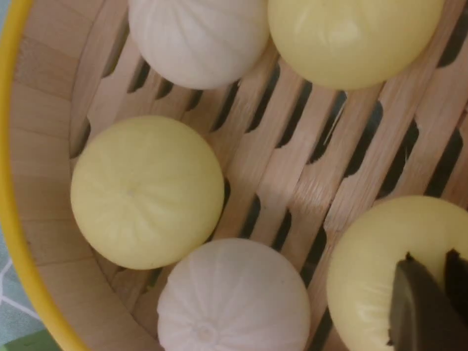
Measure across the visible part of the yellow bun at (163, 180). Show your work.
Real size ≈ 5.5 cm
Edges: (83, 235), (210, 148)
Size in pixels = √((210 − 83)² + (235 − 148)²) = 154 px
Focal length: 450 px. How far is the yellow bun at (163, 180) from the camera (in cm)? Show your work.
Depth = focal length × real size ÷ size in pixels = 450 × 5.5 ÷ 154 = 16.1 cm
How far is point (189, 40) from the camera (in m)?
0.152
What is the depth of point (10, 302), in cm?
24.5
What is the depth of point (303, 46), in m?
0.142
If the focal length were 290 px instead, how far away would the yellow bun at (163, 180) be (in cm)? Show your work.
Depth = focal length × real size ÷ size in pixels = 290 × 5.5 ÷ 154 = 10.4 cm
